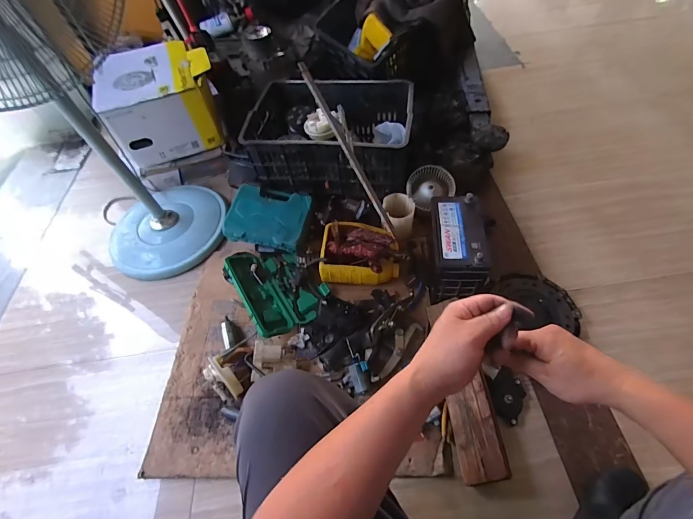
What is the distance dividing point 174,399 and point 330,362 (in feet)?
1.309

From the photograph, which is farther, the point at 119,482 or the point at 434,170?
the point at 434,170

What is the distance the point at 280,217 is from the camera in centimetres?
105.9

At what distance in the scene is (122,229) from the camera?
1201 millimetres

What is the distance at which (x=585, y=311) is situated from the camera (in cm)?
89.8

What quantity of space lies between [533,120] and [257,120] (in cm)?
109.6

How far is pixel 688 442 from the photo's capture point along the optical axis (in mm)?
297

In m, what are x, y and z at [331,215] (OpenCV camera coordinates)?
(-0.043, -0.135, 1.061)

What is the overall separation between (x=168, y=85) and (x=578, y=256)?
1.366 meters

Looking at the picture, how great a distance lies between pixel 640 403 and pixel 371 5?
1.526 meters

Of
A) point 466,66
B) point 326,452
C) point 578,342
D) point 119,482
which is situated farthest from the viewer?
point 466,66

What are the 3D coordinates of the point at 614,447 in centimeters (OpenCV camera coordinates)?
(58.5, 40.8, 72.8)

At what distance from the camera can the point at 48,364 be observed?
3.583 ft

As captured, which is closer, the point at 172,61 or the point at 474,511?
the point at 474,511

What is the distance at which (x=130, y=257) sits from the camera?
1.158 m

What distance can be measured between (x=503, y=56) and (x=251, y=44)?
1.281 metres

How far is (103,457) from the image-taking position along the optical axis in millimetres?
834

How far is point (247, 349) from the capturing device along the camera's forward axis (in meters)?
0.870

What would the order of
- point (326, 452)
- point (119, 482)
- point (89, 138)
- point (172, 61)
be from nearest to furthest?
point (326, 452), point (119, 482), point (89, 138), point (172, 61)

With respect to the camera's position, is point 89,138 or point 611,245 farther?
point 611,245

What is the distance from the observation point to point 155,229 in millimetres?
1185

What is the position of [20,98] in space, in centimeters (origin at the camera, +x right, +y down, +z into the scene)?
(-66.2, -32.9, 73.1)

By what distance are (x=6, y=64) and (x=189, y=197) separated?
58.5 cm
